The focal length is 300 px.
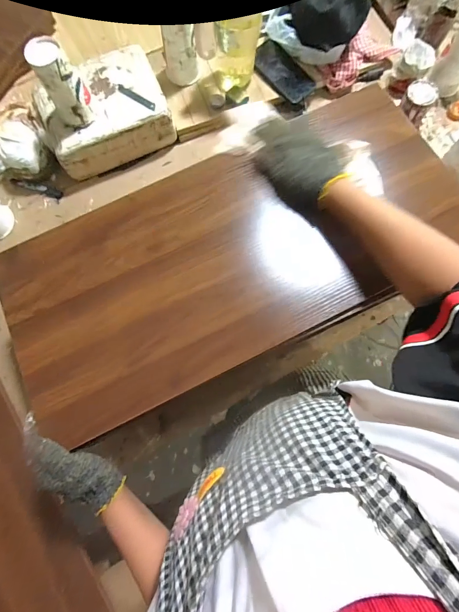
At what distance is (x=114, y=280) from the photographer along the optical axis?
0.441 metres

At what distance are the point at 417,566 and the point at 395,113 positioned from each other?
0.622 metres

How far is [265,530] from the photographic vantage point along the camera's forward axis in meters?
0.211

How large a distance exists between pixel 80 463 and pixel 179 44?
802 millimetres

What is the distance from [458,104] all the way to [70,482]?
3.588 feet

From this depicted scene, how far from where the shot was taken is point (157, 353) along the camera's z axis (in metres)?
0.427

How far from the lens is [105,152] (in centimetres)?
65.6

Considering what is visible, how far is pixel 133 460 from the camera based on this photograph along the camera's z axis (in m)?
0.582

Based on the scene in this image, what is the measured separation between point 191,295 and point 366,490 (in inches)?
12.69

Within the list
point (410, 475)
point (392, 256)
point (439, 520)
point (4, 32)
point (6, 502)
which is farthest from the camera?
point (4, 32)

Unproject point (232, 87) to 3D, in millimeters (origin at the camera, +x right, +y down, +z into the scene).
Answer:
(7, -506, 703)

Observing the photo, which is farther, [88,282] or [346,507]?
[88,282]

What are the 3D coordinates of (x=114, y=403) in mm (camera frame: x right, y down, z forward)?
(-156, 133, 415)

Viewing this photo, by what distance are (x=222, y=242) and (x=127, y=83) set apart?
46.5cm

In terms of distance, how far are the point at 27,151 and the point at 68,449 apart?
24.01 inches

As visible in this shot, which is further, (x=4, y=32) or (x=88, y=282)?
(x=4, y=32)

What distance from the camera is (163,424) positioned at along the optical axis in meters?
0.592

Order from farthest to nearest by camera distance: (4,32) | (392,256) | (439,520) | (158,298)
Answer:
(4,32) > (158,298) > (392,256) > (439,520)

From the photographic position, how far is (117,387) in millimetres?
419

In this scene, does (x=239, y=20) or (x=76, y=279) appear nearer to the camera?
(x=76, y=279)

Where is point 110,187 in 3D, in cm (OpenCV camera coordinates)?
(-28.0, -27.7, 71.1)

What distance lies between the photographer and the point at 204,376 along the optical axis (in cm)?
42.9

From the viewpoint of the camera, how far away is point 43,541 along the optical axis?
55.2cm
